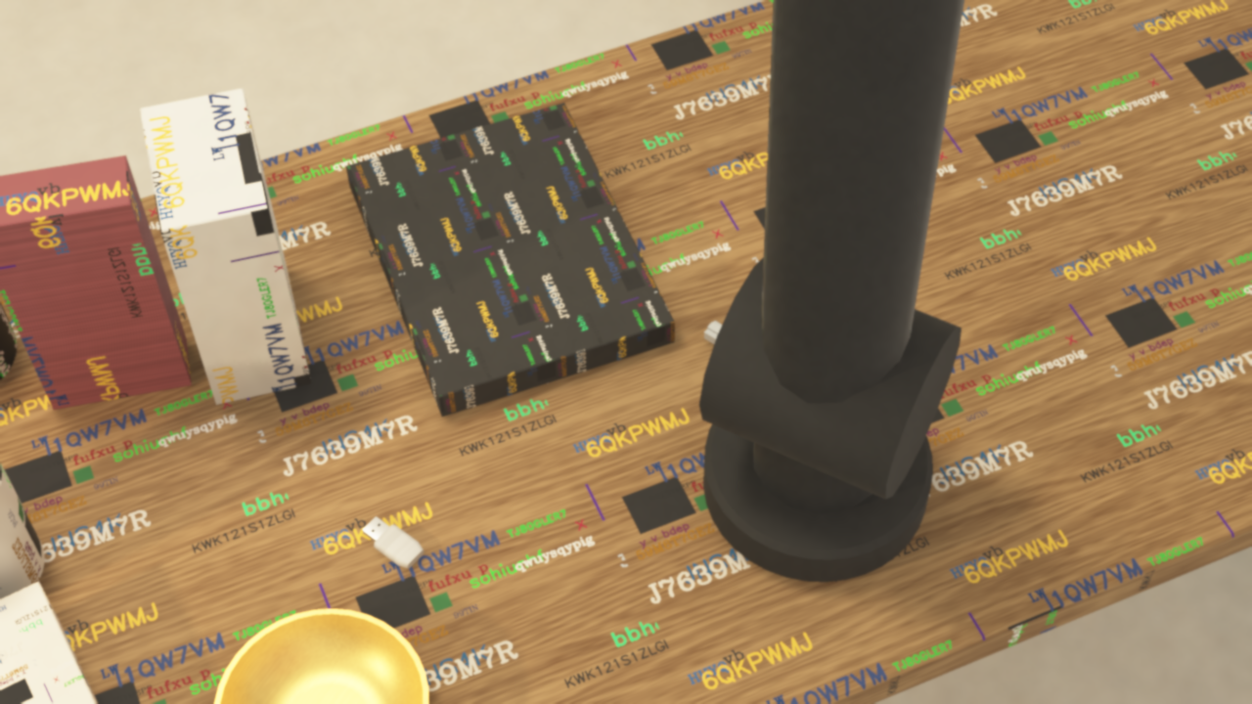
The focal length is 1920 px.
Measured from the camera, the box at (225, 244) is 43.0 in away.
Looking through the camera, pixel (806, 464) is about 42.0 in away.
The plug at (393, 543) has a depth from the camera of 45.0 in.
